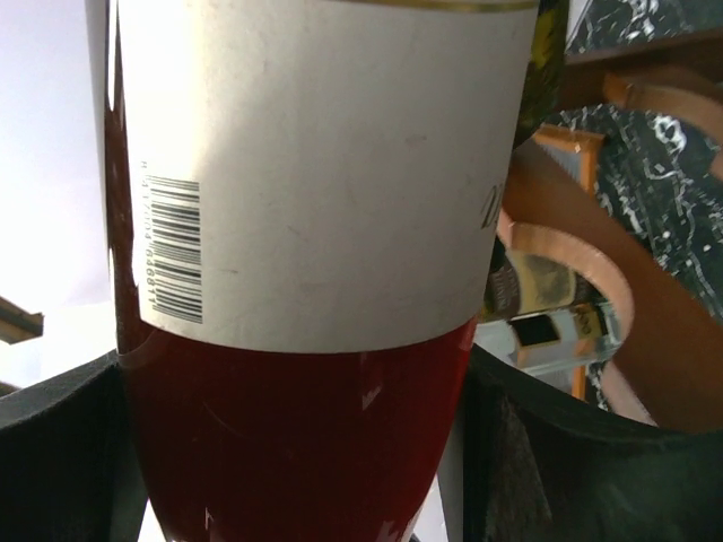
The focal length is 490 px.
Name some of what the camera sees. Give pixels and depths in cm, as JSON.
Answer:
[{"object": "red wine bottle", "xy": [302, 171], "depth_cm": 6.6}, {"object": "wine rack", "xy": [679, 311], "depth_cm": 15.8}]

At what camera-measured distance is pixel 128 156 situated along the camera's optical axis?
7.0cm

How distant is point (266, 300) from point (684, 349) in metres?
0.133

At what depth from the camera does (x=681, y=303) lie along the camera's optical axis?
0.160 metres

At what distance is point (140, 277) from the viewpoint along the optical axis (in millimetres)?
76

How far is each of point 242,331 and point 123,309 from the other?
0.026m

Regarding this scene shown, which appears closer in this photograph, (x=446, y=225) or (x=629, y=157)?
(x=446, y=225)

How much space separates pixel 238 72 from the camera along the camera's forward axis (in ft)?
0.201

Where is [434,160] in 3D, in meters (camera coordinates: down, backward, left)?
(-0.016, -0.071, -0.010)

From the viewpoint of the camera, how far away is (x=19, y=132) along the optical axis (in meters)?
0.585

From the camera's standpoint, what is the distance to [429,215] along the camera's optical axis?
74 millimetres

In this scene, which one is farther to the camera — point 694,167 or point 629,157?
point 629,157

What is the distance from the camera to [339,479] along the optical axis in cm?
9.0

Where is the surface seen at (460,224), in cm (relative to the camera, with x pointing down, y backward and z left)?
(-0.7, -7.9, -1.5)

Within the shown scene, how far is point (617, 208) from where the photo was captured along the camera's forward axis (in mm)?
562

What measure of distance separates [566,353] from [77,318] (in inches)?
36.70

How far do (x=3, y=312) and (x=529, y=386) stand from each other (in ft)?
10.337

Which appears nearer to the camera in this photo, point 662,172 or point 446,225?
point 446,225
